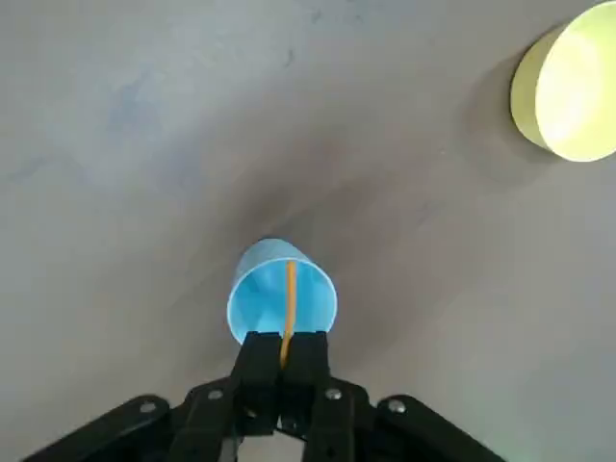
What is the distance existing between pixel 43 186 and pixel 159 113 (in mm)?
102

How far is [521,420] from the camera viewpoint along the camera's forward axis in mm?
477

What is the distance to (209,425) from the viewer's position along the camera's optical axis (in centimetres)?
8.7

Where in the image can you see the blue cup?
(281, 294)

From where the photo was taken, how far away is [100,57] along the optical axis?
0.842 ft

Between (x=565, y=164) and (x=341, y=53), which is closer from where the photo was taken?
(x=341, y=53)

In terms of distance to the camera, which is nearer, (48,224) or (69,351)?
(48,224)

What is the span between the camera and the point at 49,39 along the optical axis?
24.8 centimetres

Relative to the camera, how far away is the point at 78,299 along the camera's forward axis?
1.007 ft

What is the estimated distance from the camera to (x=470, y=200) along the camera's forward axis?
0.355 meters

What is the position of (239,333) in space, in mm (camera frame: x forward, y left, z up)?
(265, 51, -70)

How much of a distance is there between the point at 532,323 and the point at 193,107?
0.423 metres

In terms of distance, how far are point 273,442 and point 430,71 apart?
399 mm

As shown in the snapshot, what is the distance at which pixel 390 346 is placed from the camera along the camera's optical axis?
1.284 feet

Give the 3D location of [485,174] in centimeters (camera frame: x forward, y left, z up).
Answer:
(35.0, -16.5, 5.7)

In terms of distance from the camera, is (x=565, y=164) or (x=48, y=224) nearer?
(x=48, y=224)

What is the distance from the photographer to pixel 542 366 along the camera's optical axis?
45.2cm

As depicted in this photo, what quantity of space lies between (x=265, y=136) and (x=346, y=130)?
0.223ft
